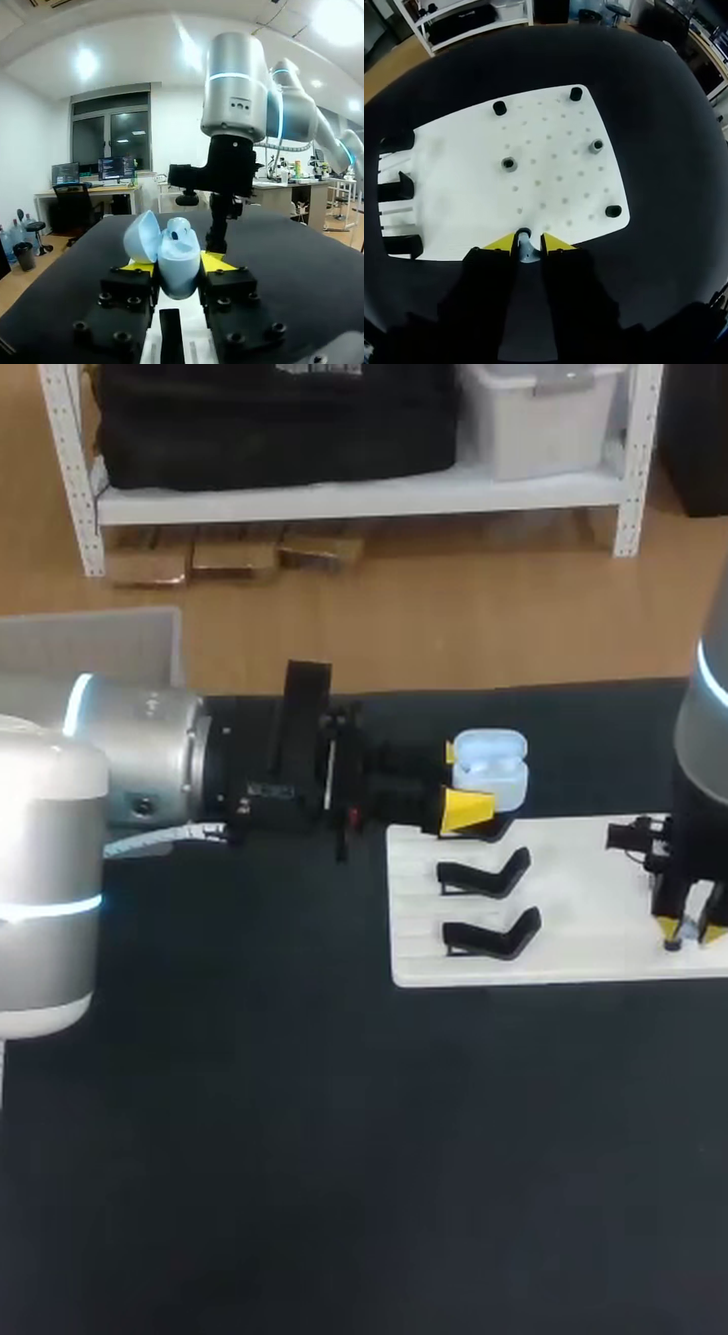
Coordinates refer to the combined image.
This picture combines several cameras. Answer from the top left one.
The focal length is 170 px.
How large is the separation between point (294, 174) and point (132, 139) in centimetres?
253.3

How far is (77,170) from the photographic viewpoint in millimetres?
2264

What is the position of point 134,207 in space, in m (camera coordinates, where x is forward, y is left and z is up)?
(2.106, 0.606, -0.324)

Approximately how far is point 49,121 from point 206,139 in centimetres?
277.2

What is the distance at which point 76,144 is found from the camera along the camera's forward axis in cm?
276.8

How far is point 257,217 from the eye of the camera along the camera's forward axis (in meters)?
0.567

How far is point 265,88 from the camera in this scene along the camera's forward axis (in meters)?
0.197

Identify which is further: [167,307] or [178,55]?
[178,55]

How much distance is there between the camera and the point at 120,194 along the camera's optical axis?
2149 mm

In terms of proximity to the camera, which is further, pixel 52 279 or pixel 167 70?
pixel 167 70

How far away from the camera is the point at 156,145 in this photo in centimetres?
277.9

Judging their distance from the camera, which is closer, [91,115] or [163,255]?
[163,255]

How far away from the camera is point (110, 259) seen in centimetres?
31.7

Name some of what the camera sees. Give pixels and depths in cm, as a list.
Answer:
- pale blue earbud case (172, 254): 8.8 cm

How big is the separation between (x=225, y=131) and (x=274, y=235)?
1.092 ft

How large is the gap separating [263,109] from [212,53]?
0.398ft

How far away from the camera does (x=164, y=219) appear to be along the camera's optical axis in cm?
59.6

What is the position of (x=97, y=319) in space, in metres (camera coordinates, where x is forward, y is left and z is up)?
(0.047, 0.035, -0.056)
